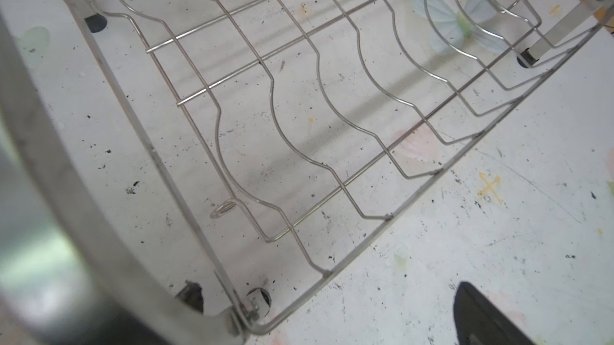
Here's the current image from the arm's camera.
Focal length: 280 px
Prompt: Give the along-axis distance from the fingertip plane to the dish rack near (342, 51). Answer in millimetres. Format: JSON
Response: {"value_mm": 189}

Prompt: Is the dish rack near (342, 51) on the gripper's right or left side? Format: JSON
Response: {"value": "right"}

